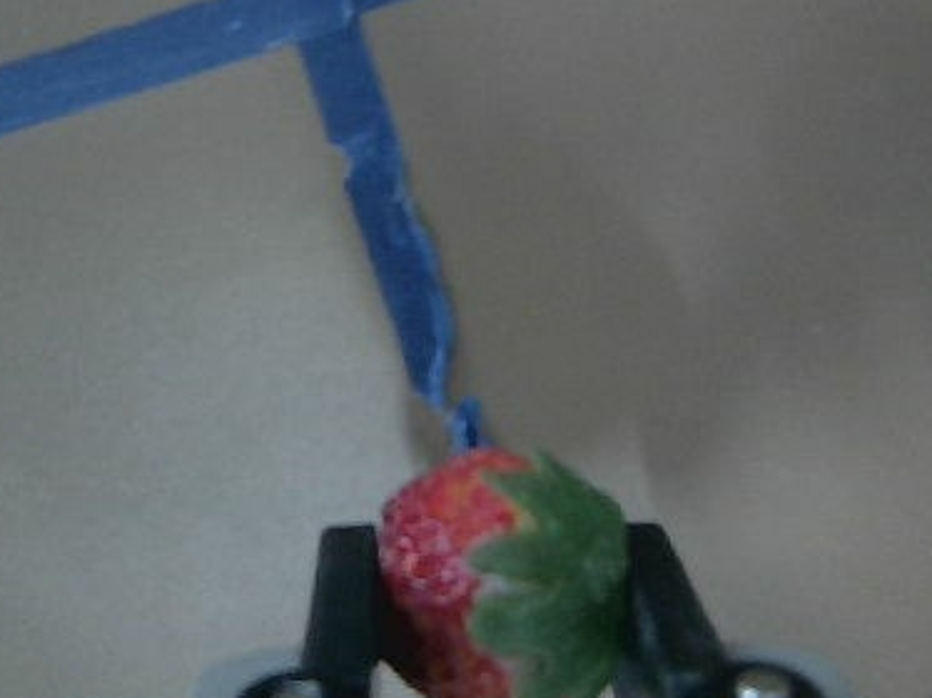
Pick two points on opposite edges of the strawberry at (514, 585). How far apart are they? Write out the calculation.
True size ≈ 2.8 cm
Endpoints: (385, 585), (624, 585)
Size in the image = 624 − 385 = 239 px
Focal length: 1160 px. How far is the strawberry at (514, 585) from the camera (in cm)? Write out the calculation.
Depth = focal length × true size ÷ size in the image = 1160 × 2.8 ÷ 239 = 13.6 cm
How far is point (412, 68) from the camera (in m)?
0.165
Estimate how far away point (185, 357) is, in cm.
17.8
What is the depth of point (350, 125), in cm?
16.8
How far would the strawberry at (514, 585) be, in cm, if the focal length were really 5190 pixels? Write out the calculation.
Depth = focal length × true size ÷ size in the image = 5190 × 2.8 ÷ 239 = 60.8 cm
